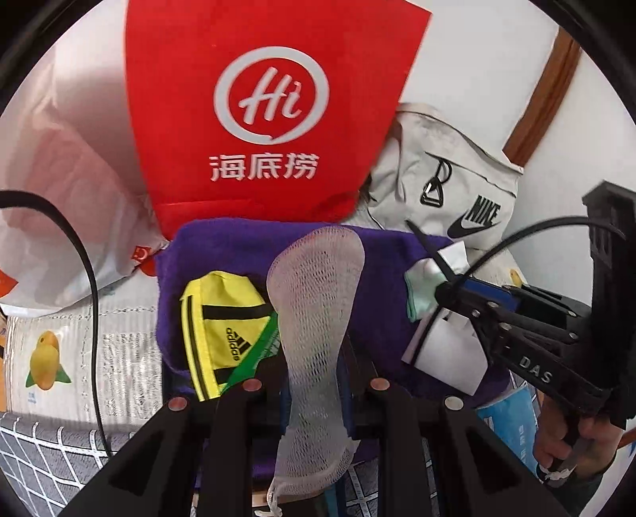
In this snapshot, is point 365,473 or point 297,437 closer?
point 297,437

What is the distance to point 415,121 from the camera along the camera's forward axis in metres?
0.227

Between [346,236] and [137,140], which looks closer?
[346,236]

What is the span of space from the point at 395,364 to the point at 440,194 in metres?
0.211

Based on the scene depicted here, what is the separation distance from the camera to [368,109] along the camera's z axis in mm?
171

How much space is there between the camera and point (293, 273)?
0.332ft

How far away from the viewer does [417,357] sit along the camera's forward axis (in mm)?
192

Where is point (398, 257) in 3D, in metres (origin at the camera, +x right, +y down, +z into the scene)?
(0.103, -0.023, 0.284)

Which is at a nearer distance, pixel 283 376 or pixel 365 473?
pixel 283 376

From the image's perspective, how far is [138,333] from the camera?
177 mm

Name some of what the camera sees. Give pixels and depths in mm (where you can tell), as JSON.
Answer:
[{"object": "purple terry towel", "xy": [247, 255], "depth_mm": 232}, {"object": "white mesh foam sleeve", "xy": [314, 318]}, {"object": "red paper bag", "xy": [262, 111], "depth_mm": 152}]

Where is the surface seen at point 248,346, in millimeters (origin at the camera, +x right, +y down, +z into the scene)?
(-48, 52, 170)

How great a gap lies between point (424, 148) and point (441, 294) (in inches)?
7.59

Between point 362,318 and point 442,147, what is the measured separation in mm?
227

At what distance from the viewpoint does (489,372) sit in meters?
0.195

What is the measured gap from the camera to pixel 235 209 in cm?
23.0

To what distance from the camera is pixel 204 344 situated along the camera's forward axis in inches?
5.89

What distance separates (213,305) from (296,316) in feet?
0.333
